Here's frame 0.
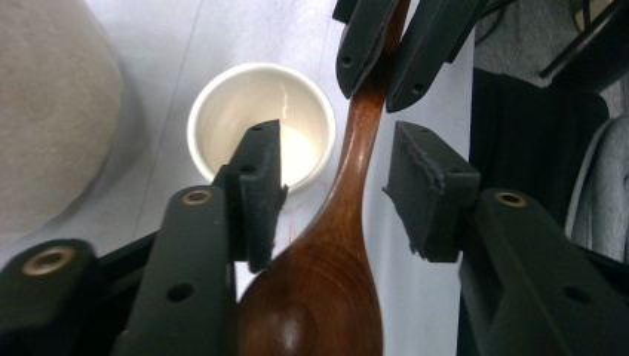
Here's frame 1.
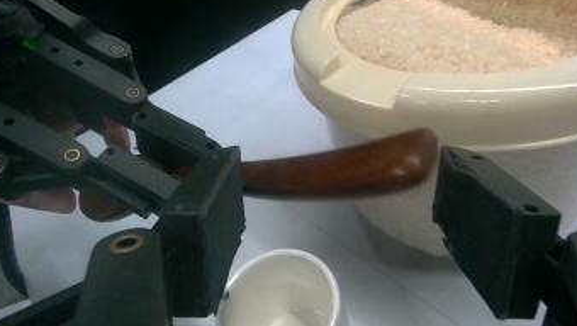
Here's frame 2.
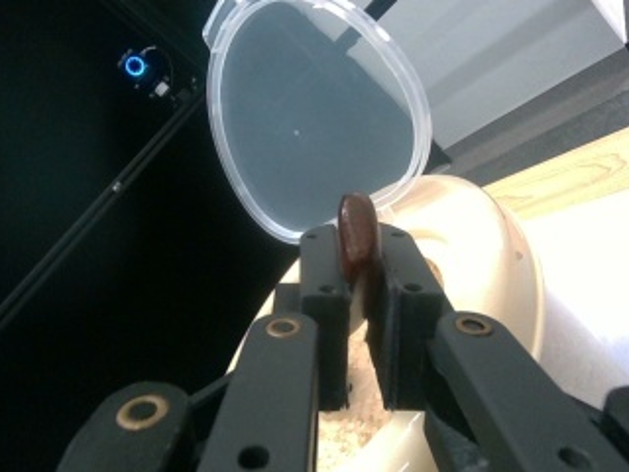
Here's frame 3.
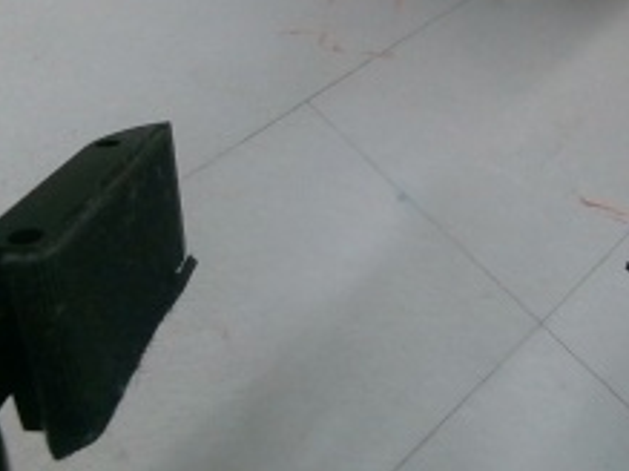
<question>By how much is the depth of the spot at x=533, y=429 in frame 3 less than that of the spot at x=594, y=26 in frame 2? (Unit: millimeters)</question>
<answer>1332</answer>
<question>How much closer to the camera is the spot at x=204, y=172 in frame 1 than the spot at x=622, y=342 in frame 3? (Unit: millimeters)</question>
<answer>62</answer>
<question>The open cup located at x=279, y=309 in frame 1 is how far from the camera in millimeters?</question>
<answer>226</answer>
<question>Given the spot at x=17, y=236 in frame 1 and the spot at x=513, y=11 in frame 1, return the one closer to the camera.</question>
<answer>spot at x=513, y=11 in frame 1</answer>
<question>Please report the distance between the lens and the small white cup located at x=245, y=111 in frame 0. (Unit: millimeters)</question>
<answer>161</answer>
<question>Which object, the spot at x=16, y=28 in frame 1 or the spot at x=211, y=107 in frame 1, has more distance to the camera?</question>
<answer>spot at x=211, y=107 in frame 1</answer>
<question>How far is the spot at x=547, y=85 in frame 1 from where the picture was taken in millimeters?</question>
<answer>131</answer>
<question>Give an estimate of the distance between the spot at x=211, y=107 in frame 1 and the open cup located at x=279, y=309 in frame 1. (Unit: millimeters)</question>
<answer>298</answer>
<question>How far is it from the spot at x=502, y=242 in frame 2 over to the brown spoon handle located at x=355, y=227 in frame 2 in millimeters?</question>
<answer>83</answer>
